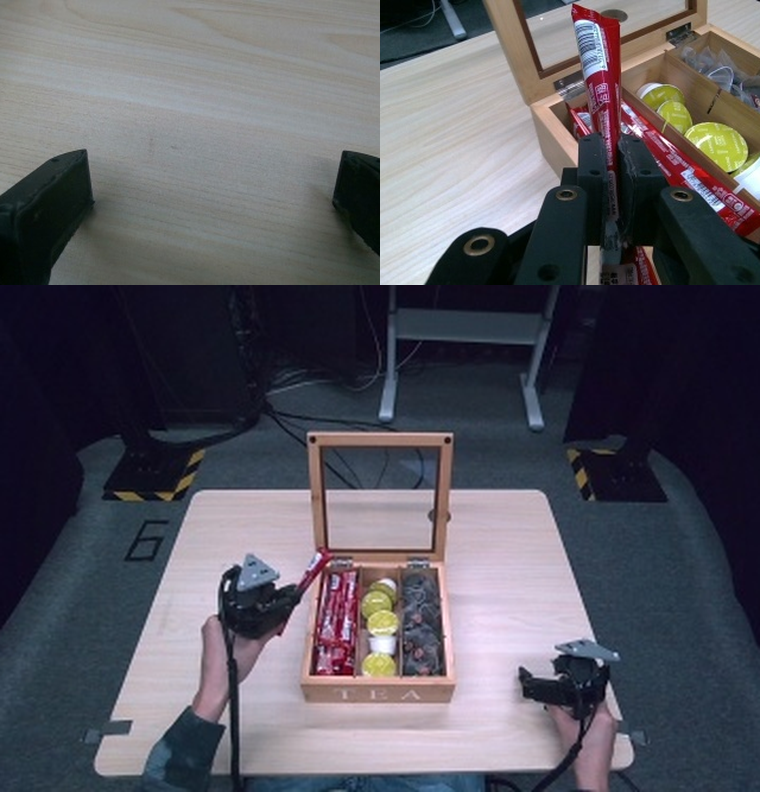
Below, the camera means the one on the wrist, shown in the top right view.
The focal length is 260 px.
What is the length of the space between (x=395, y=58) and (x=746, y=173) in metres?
1.76

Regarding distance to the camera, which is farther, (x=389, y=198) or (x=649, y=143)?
(x=389, y=198)

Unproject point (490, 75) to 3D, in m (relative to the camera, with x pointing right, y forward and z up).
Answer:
(-0.110, 0.366, 0.094)

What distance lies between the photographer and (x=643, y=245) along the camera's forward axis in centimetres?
8.1

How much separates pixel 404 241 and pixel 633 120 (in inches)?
8.87

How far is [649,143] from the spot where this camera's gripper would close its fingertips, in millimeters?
93

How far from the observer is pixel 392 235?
23.9 centimetres

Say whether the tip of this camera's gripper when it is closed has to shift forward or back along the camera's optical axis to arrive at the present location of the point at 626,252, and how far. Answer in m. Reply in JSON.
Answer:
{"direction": "back", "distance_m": 0.027}

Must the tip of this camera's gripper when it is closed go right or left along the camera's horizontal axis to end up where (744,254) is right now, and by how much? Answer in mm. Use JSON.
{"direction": "right", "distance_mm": 17}

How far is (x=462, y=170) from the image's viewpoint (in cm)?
27.5

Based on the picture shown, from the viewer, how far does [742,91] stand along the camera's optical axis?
0.736ft

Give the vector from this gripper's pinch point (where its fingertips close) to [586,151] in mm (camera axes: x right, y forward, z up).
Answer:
(-12, -22, 3)

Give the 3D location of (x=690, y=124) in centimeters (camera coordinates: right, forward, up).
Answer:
(11.8, 24.3, 1.8)

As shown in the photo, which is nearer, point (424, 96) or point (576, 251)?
point (576, 251)

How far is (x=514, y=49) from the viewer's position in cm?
20.0

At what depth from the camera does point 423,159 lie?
0.941 feet

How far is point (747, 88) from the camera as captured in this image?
24.0 centimetres

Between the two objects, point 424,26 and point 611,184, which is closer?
point 611,184

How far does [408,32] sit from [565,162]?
6.117 feet

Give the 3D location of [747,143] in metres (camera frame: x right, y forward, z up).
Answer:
(0.157, 0.216, -0.001)

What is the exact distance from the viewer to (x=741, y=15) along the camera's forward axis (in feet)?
1.42

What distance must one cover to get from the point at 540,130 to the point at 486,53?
23.6 centimetres

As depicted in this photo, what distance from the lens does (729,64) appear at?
25.1cm

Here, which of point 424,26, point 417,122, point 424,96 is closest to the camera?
point 417,122

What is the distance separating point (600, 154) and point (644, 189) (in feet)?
0.06

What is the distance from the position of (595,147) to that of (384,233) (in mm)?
244

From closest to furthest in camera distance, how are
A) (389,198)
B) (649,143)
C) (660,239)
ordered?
(660,239) → (649,143) → (389,198)
